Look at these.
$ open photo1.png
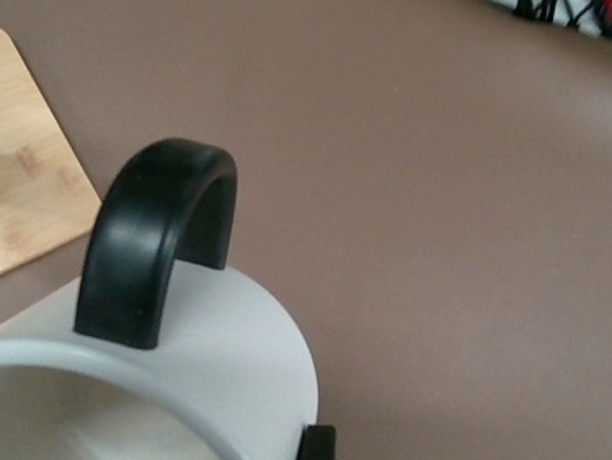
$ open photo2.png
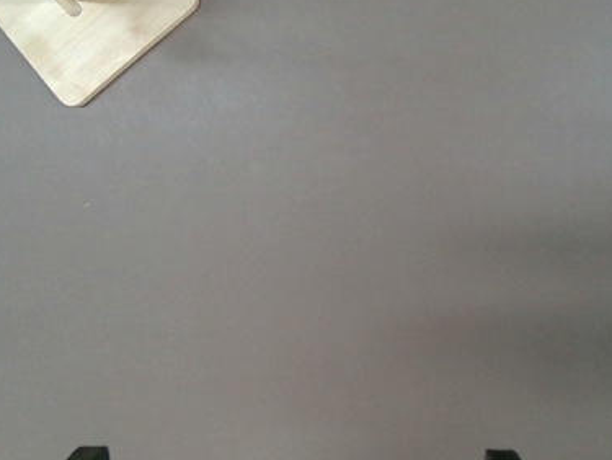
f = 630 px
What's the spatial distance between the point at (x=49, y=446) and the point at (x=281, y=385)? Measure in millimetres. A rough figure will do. About 247 mm.
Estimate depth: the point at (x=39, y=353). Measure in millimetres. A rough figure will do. About 637 mm.
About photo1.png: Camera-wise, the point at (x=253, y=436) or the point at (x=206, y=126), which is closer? The point at (x=253, y=436).
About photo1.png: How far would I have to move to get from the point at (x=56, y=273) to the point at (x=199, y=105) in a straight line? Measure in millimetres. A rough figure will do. About 164 mm.
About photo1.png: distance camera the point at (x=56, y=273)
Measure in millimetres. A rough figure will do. About 452 mm.
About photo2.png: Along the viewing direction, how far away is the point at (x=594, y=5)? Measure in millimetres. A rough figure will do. About 559 mm.
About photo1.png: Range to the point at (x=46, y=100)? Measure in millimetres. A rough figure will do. About 470 mm.
